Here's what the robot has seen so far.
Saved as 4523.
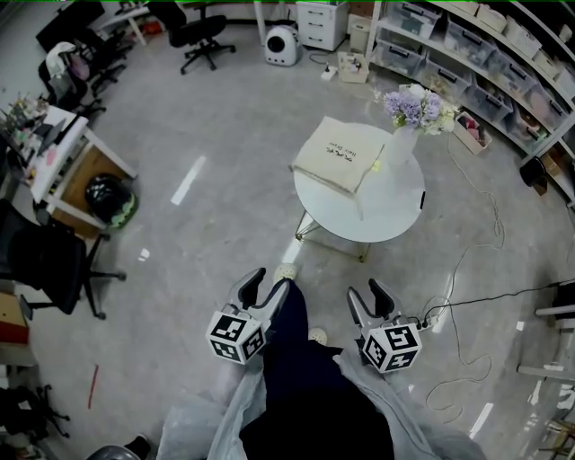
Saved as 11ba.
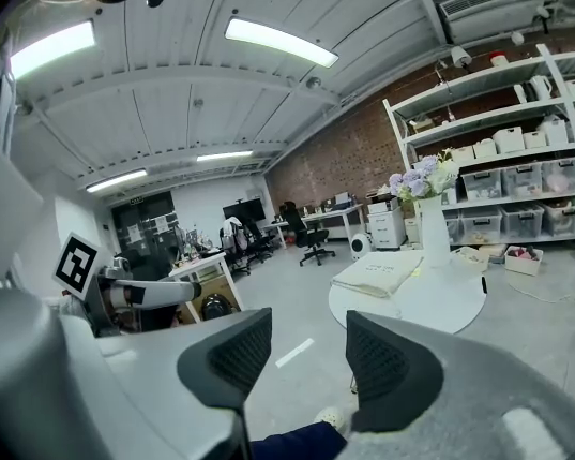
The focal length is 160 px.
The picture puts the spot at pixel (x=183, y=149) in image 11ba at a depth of 2.82 metres.
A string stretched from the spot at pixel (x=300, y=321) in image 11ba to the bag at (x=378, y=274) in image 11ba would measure 1.10 metres.
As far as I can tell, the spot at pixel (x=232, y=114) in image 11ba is 2.37 metres from the camera.
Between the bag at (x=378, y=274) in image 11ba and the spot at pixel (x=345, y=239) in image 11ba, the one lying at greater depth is the spot at pixel (x=345, y=239) in image 11ba.
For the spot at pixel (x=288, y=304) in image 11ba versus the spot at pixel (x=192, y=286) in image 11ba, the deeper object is the spot at pixel (x=288, y=304) in image 11ba.
